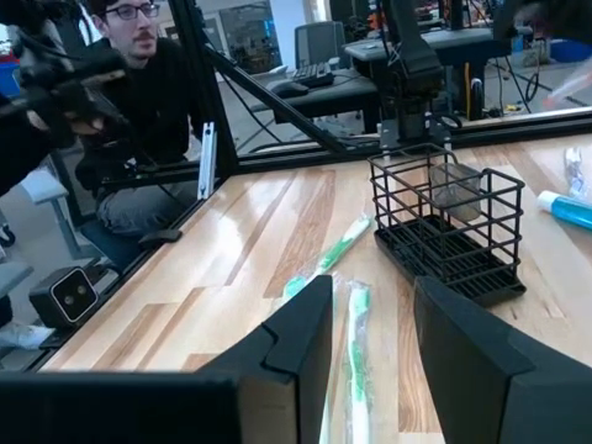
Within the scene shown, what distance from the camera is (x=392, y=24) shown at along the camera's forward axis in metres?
0.627

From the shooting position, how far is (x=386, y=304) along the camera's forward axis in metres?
0.356

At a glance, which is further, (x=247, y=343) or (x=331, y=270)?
(x=331, y=270)

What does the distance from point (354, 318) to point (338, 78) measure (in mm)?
1035

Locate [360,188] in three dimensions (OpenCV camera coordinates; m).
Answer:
(0.101, -0.052, 0.613)

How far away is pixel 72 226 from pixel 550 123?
1621 mm

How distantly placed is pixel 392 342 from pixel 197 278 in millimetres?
247

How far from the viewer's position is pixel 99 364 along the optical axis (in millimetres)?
369

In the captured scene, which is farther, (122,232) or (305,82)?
(122,232)

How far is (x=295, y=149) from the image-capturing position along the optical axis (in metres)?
0.808

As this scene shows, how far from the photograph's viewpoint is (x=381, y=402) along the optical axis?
0.265 meters

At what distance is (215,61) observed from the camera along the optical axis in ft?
2.348

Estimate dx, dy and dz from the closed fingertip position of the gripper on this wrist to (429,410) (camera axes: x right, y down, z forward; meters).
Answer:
(0.066, 0.103, 0.144)

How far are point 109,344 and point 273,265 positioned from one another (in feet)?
0.579

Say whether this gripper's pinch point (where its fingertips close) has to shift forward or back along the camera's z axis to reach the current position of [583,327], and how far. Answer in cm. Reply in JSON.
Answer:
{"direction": "forward", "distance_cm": 17.1}

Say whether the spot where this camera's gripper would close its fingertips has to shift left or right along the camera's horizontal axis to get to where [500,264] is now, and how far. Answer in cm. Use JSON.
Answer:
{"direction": "right", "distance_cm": 17.1}

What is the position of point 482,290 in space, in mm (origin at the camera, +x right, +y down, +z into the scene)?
(158, 58, 324)

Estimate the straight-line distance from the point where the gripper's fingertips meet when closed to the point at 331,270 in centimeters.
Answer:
31.8

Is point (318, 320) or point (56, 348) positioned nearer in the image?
point (318, 320)

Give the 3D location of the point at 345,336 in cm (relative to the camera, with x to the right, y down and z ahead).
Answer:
(4.2, 9.5, 33.0)

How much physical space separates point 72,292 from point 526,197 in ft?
1.718

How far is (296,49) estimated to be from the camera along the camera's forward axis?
445.8 centimetres

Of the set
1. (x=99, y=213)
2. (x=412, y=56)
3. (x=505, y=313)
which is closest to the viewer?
(x=505, y=313)

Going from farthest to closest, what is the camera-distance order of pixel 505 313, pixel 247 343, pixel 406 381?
pixel 505 313, pixel 406 381, pixel 247 343

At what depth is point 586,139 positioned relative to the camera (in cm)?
60.2

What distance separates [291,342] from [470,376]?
32mm

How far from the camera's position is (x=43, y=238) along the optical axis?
2.878 meters
